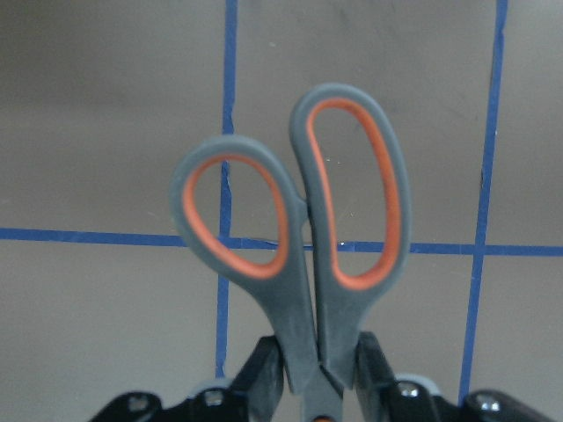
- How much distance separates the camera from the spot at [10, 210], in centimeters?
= 34.6
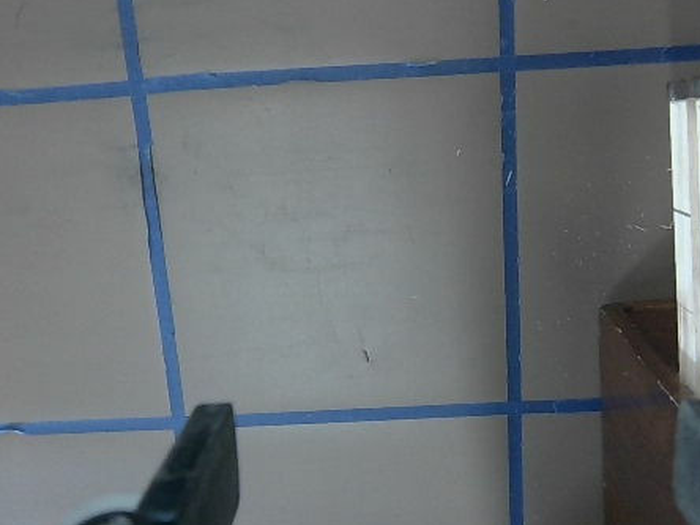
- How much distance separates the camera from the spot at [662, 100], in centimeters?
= 45.4
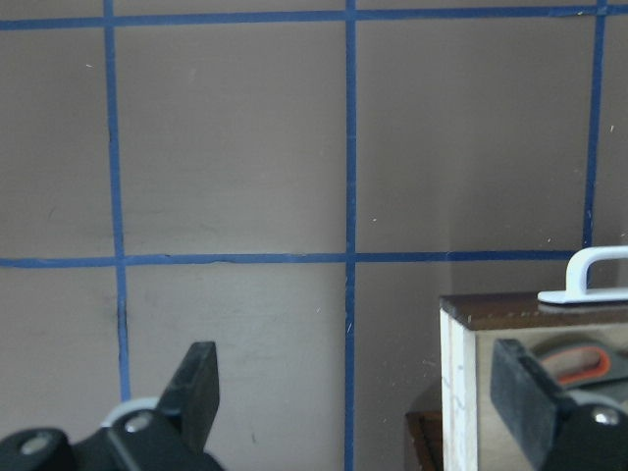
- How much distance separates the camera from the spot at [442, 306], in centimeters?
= 35.6
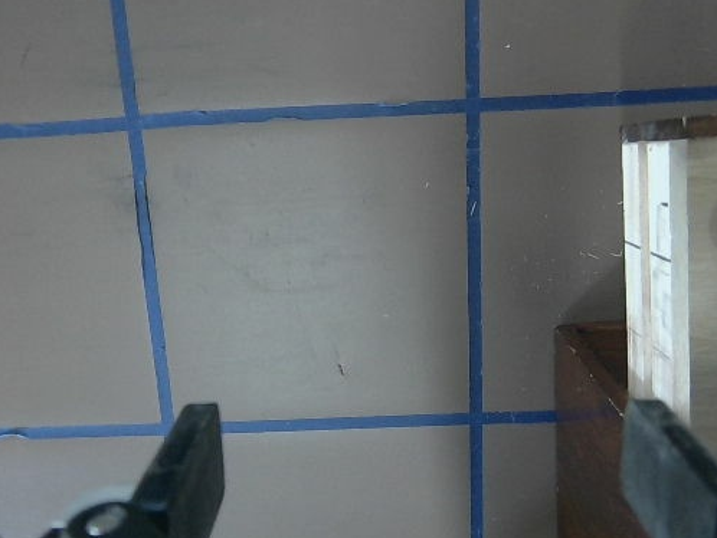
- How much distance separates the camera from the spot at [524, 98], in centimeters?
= 45.9
